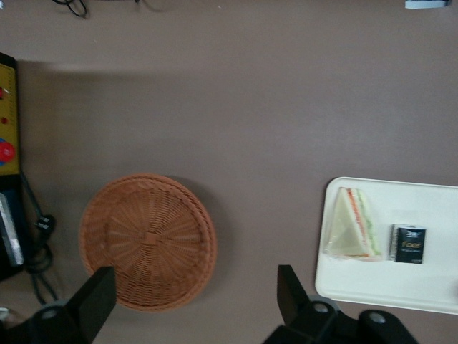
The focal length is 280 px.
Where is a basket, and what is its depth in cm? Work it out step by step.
Position in the image: (147, 227)
Endpoints: (100, 191), (199, 292)
Apparent span = √((199 − 100)² + (292 − 191)²) = 141 px
Actual span ≈ 29.2 cm
Depth = focal length × actual span / apparent span = 280 × 29.2 / 141 = 58.0 cm
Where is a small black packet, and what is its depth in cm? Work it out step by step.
Position in the image: (408, 238)
Endpoints: (405, 262), (409, 225)
Apparent span = √((409 − 405)² + (262 − 225)²) = 37 px
Actual span ≈ 7.8 cm
Depth = focal length × actual span / apparent span = 280 × 7.8 / 37 = 59.0 cm
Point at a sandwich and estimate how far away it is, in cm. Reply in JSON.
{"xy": [352, 233], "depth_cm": 52.0}
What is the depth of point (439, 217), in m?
0.57
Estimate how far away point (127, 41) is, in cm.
59.9
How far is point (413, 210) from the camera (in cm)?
57.7
